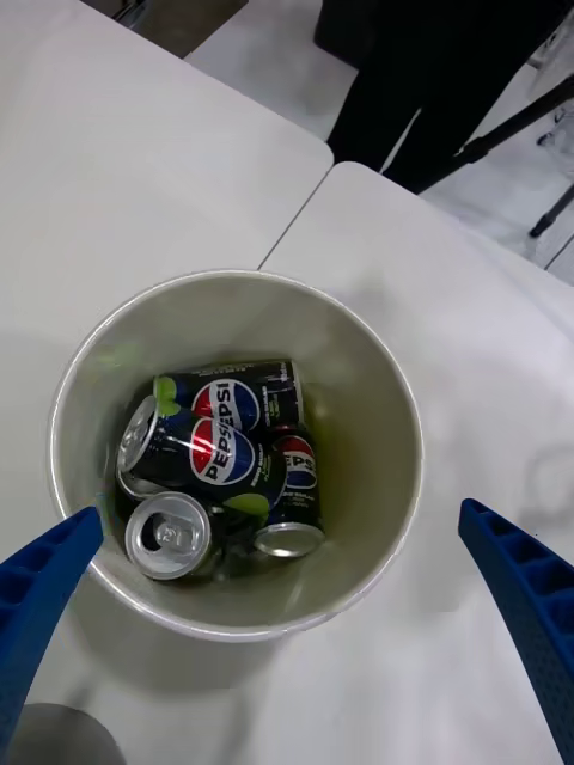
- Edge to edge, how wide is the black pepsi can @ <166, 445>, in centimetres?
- Roughly 4.9cm.
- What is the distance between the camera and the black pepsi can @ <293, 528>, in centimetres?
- Around 31.7cm.
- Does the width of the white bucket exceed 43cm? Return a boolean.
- False
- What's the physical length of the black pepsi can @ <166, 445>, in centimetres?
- My estimate is 11.1cm.
